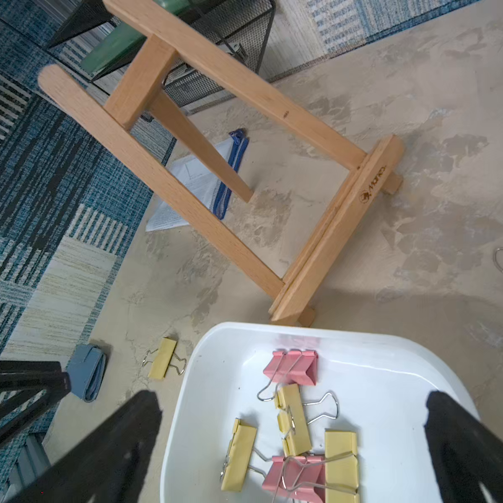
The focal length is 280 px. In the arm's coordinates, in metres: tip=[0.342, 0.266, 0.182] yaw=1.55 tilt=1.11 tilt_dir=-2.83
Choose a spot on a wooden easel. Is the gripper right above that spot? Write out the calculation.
Wooden easel: pixel (174, 40)
Spot straight below the gripper: (414, 424)
Error right in the image: about -0.067 m
Error up in the image: about 0.217 m
Image right, in the arm's axes = (cos(yaw), sin(yaw)) = (cos(1.55), sin(1.55)) = (0.021, 1.000)
Image up, in the arm's axes = (-sin(yaw), cos(yaw)) = (-1.000, 0.021)
Move = error right * image right + error up * image up = -0.067 * (0.021, 1.000) + 0.217 * (-1.000, 0.021) = (-0.218, -0.062) m
Target = tip + move = (0.342, 0.266) + (-0.218, -0.062) = (0.124, 0.204) m
Distance to move = sqrt((-0.218)^2 + (-0.062)^2) = 0.227 m
Lined up (within 0.02 m)? 0.227 >= 0.02, so no
